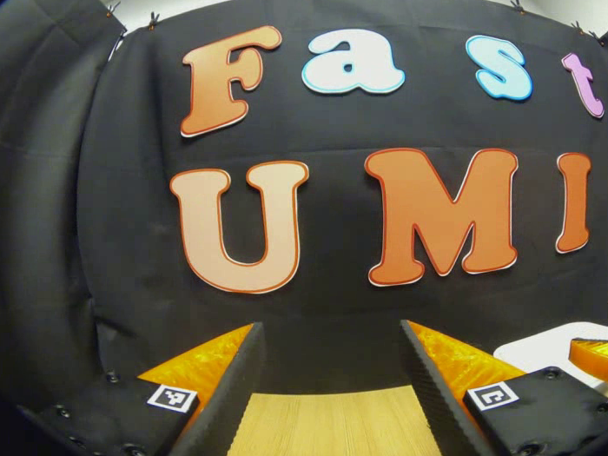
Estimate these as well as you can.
1. Tell me how far it is between point (x=128, y=95) and point (x=386, y=242). Use cm. Number only.
80
2. is point (x=165, y=306) closer than 120 centimeters to the camera
(yes/no)
yes
3. How far from the camera would you say point (x=391, y=14) is in cm? Number only.
50
4. Point (x=386, y=242): more than 70 centimeters from the lens or not? (yes/no)
no
5. In this picture, how far from the camera is point (x=128, y=95) in cm? Number only.
58
6. Tell me the distance between the camera and point (x=234, y=322). Use cm. Number only.
57
7. Give me the range from the camera to point (x=373, y=361). Use cm. Number only.
54
